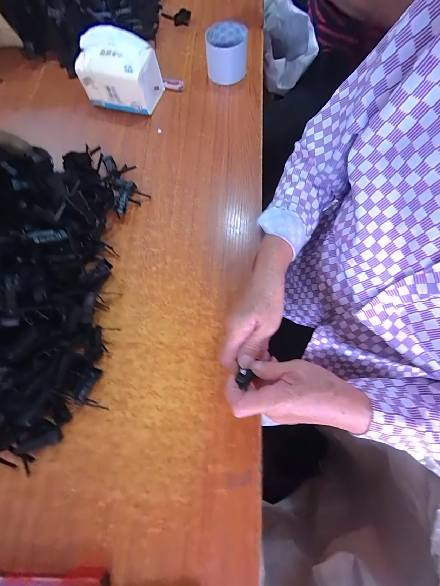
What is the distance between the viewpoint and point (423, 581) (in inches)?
11.71

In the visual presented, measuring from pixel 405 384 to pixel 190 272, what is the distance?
1.030 feet

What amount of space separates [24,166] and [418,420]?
0.63 metres

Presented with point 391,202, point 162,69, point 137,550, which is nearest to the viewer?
point 391,202

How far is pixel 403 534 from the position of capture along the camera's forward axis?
0.36 m

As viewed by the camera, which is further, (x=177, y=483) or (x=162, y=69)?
(x=162, y=69)

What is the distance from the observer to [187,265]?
377 millimetres

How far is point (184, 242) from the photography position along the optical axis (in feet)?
1.27

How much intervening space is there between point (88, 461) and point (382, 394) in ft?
1.21

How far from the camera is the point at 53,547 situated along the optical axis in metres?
0.28

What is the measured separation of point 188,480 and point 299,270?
348mm

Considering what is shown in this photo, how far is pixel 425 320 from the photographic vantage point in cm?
23.8

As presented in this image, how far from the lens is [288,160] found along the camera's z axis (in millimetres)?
331

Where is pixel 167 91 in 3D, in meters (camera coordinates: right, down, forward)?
(-0.111, -0.433, 0.481)

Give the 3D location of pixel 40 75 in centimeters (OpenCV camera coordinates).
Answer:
(-40.5, -49.0, 50.6)

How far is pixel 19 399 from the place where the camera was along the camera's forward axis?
0.28m

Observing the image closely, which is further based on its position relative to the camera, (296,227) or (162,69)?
(162,69)

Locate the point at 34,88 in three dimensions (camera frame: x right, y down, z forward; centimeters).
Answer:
(-42.2, -46.6, 51.1)

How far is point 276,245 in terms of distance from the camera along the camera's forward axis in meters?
0.28

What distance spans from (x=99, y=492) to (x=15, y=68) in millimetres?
889

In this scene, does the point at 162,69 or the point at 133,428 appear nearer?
the point at 133,428

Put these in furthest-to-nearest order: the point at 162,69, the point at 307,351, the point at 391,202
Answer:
the point at 162,69, the point at 307,351, the point at 391,202

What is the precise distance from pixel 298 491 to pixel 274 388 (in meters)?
0.64
